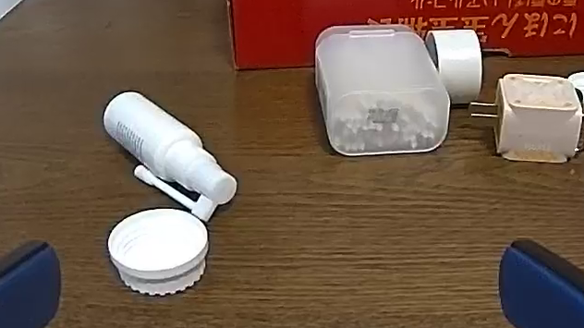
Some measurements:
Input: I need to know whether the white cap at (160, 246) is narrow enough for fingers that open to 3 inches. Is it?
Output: Yes
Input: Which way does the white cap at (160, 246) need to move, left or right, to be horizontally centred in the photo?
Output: right
